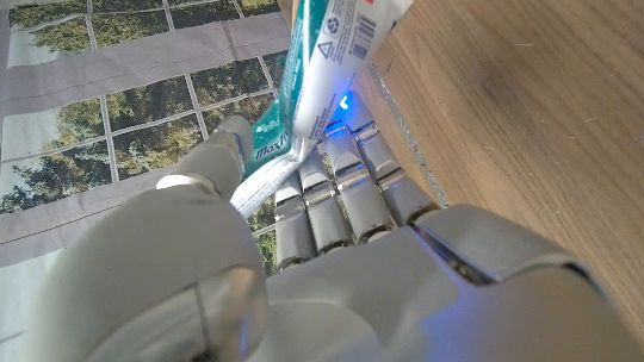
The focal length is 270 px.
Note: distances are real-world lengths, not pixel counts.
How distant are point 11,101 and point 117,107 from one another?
226 millimetres

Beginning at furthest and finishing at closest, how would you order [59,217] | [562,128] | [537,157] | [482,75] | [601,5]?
[59,217], [482,75], [537,157], [562,128], [601,5]

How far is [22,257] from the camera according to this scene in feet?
1.639

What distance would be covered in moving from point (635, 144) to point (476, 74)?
4.94 inches

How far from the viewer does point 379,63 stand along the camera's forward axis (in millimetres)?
400

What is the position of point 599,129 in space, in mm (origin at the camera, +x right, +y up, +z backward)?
(188, 32, -176)

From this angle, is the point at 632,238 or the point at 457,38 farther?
the point at 457,38

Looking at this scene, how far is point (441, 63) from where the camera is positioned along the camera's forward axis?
288 mm

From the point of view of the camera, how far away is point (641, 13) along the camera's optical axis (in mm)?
146

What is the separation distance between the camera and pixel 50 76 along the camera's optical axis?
67.4cm

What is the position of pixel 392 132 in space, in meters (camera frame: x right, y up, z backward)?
(0.111, 0.069, -0.416)

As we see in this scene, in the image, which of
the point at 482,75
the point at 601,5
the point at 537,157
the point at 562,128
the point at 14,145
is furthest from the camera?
the point at 14,145

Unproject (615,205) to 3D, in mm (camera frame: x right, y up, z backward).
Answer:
(202, -15, -179)

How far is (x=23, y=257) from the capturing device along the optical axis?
1.640ft

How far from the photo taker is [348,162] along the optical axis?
0.389 feet

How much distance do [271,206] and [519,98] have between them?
47.7 cm

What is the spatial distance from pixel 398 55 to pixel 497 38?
0.143 meters

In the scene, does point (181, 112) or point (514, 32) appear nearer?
point (514, 32)

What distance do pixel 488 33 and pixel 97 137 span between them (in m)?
0.761

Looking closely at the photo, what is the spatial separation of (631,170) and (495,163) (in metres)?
0.097

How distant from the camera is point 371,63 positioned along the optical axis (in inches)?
16.56

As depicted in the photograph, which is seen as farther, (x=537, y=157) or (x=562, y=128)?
(x=537, y=157)

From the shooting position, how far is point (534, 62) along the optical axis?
20.2 cm
